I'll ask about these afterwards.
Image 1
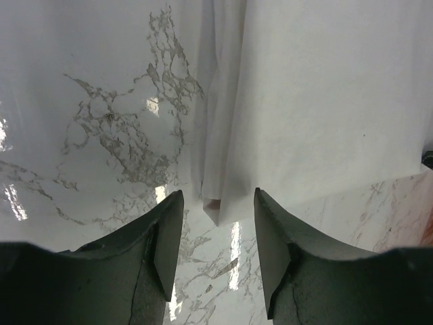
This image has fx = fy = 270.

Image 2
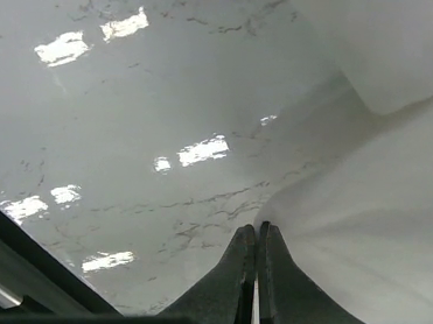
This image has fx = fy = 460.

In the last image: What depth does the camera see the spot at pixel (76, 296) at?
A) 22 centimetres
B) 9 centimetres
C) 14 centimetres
A)
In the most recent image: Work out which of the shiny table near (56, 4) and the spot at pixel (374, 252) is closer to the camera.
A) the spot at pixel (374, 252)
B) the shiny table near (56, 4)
B)
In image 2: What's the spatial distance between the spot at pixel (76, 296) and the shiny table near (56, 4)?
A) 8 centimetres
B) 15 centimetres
B)
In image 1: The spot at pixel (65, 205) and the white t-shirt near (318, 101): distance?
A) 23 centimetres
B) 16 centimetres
B)
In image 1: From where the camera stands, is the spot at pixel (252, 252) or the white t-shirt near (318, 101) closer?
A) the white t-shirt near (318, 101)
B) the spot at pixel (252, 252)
A)
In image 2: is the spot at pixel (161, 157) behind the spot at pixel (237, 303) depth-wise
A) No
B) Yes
B)
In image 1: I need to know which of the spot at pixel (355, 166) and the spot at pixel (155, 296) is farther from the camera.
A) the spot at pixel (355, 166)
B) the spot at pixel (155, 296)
A)
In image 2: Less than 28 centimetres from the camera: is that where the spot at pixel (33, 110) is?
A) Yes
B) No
A)
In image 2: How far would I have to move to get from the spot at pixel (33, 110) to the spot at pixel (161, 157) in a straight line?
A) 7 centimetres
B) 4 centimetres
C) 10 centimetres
B)
